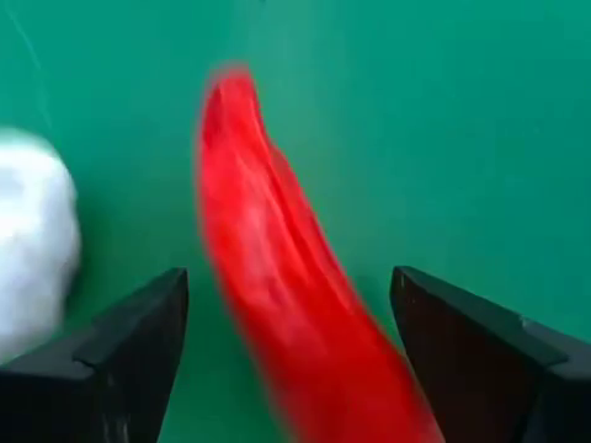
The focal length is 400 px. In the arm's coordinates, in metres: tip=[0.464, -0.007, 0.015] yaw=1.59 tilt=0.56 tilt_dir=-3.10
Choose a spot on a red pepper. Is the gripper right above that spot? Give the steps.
Red pepper: at (278, 307)
Going straight down, the gripper lands at: (285, 290)
Offset right in the image ≈ -0.002 m
Offset up in the image ≈ -0.004 m
Image right, in the arm's axes = (cos(yaw), sin(yaw)) = (cos(1.59), sin(1.59)) = (-0.019, 1.000)
Image up, in the arm's axes = (-sin(yaw), cos(yaw)) = (-1.000, -0.019)
Move = offset right × image right + offset up × image up = -0.002 × (-0.019, 1.000) + (-0.004) × (-1.000, -0.019) = (0.004, -0.002) m
Target = tip + move = (0.464, -0.007) + (0.004, -0.002) = (0.468, -0.009) m
Distance to move = √(0.004² + (-0.002)²) = 0.004 m
Lined up (within 0.02 m)? 0.004 < 0.02, so yes
